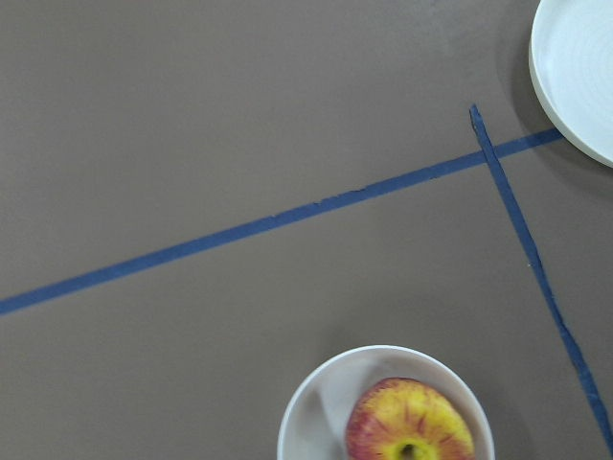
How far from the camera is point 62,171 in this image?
0.324 m

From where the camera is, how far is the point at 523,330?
31.1 centimetres

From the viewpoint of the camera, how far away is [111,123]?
331 mm

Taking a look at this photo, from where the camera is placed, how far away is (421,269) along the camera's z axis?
317 millimetres

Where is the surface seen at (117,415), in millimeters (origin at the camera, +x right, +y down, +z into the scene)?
(-126, 122, 296)

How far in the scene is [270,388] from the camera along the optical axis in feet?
0.987

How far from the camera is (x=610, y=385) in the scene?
30.5cm

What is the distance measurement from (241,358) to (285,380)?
0.033m

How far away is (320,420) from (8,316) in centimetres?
22.4

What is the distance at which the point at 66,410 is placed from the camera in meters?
0.296

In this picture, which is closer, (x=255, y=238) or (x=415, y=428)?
(x=415, y=428)

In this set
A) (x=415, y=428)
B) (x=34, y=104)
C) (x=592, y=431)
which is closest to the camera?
(x=415, y=428)

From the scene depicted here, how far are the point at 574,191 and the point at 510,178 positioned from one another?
0.048 m

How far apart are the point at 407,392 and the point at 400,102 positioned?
0.209m

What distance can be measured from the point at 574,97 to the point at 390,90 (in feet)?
0.460

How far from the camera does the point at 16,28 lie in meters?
0.342

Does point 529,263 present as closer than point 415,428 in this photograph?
No

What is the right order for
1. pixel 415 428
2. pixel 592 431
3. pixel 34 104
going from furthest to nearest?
pixel 34 104
pixel 592 431
pixel 415 428

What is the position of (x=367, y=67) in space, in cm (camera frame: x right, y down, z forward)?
(4.7, -12.7, 34.3)

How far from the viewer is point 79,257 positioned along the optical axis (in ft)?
1.028

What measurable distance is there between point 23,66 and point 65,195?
10.9 centimetres

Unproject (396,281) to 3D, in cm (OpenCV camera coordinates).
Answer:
(6.3, 3.5, 31.5)
